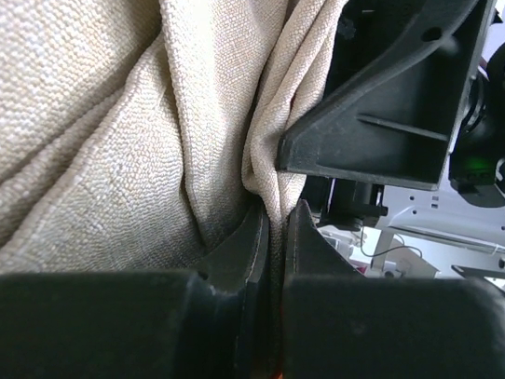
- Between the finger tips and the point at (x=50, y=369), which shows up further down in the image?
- the point at (x=50, y=369)
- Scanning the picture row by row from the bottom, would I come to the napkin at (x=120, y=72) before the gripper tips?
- no
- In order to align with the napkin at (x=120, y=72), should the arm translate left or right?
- left
